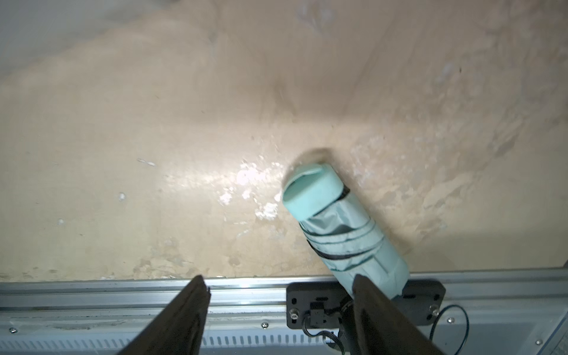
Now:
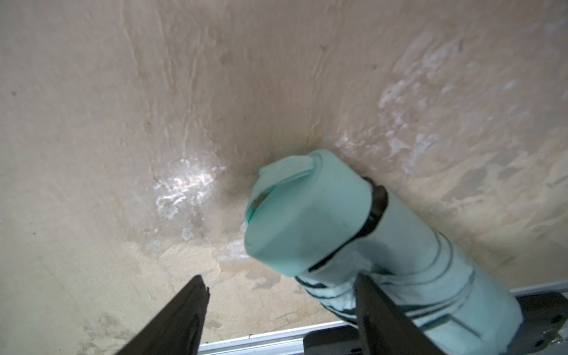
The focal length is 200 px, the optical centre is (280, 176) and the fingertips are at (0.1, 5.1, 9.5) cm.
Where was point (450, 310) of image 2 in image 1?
[373, 252]
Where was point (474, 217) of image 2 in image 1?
[391, 218]
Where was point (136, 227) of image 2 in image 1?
[222, 184]
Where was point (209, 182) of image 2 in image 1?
[268, 169]
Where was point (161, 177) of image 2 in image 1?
[247, 161]
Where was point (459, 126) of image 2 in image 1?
[383, 169]
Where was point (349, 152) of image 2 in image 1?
[336, 170]
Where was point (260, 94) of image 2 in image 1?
[303, 137]
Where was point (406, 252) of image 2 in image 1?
[354, 216]
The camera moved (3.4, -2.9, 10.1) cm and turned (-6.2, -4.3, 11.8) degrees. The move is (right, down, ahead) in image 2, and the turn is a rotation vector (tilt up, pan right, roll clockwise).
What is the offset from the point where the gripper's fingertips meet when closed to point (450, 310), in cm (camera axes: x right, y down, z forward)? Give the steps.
In image 1: (373, 252)
Lens distortion: small
Without the rotation = (373, 252) rotated by (6.2, 4.3, -11.8) degrees = (400, 209)
Shift in y = 209 - 310 = -101 px
Pixels from centre = 209 - 176 = 33 px
Depth = (focal length * move down - pixels from centre * move ahead) / shift = (200 * (-2.9) - 33 * 10.1) / (-101) = (-580 - 333.3) / (-101) = -913.3 / (-101) = 9.0 cm
Right of the camera ~ 7.7 cm
Down from the camera ~ 5.7 cm
Offset = (right, down, depth) - fingertips = (7.7, 5.7, 9.0) - (0.1, 5.1, 9.5) = (7.6, 0.6, -0.5) cm
Is that point where the fingertips would close? no
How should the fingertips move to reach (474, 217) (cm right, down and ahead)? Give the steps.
In image 1: (391, 218)
Lens distortion: small
Without the rotation = (391, 218) rotated by (6.2, 4.3, -11.8) degrees = (414, 172)
Shift in x = 414 - 474 = -60 px
Pixels from centre = 414 - 280 = 134 px
Depth = (focal length * move right - pixels from centre * move ahead) / shift = (200 * 3.4 - 134 * 10.1) / (-60) = (680 - 1353.4) / (-60) = -673.4 / (-60) = 11.2 cm
Right of the camera = (x - centre x) * depth / focal length = (474 - 280) * 11.2 / 200 = 10.9 cm
Down from the camera = (y - centre y) * depth / focal length = (217 - 176) * 11.2 / 200 = 2.3 cm
Offset = (right, down, depth) - fingertips = (10.9, 2.3, 11.2) - (0.1, 5.1, 9.5) = (10.8, -2.8, 1.7) cm
Is that point where the fingertips would close? no
